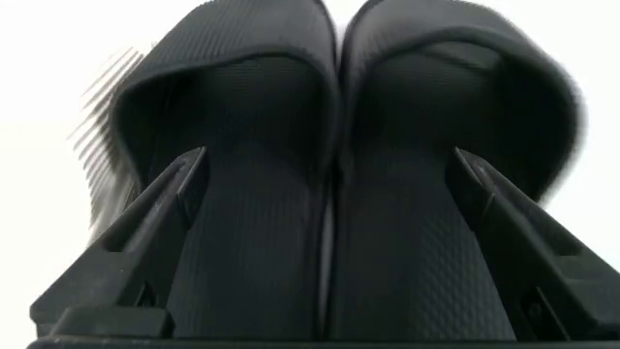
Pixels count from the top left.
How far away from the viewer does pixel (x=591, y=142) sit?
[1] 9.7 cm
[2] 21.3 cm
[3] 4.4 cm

2

